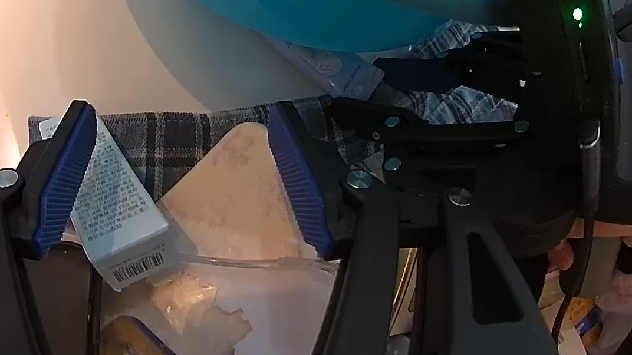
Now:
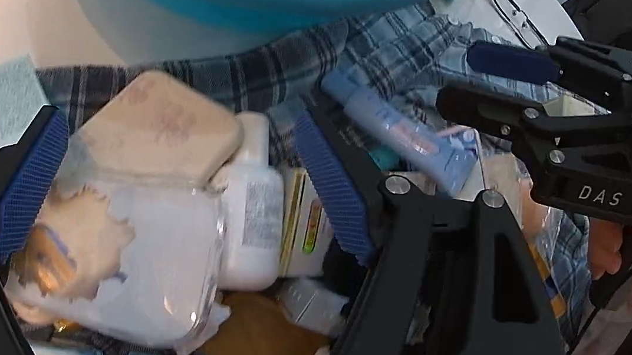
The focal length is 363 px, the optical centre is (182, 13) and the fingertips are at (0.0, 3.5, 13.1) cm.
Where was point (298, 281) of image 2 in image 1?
[391, 337]
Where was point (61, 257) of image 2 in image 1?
[156, 351]
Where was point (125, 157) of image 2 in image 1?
[228, 234]
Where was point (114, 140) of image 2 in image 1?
[212, 213]
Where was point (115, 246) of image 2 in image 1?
[227, 341]
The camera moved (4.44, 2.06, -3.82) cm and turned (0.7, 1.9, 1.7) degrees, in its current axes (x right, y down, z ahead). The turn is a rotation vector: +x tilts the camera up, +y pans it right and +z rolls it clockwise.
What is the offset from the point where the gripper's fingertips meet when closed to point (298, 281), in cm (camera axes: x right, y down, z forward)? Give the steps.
Same point in image 1: (391, 337)
Lens distortion: too large to triangulate
Estimated depth ≈ 12.9 cm
Right of the camera ≈ 5.4 cm
Down from the camera ≈ 12.5 cm
From the fingertips = (right, down, depth) - fingertips = (5.4, 12.5, 12.9) - (0.0, 3.5, 13.1) = (5.4, 9.0, -0.2) cm
Between the fingers? no
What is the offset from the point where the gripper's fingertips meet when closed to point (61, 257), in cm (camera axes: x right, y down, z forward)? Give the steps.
Same point in image 1: (156, 351)
Lens distortion: too large to triangulate
Estimated depth ≈ 12.4 cm
Right of the camera ≈ -5.2 cm
Down from the camera ≈ 10.5 cm
From the fingertips = (right, down, depth) - fingertips = (-5.2, 10.5, 12.4) - (0.0, 3.5, 13.1) = (-5.2, 7.0, -0.7) cm
Between the fingers? no
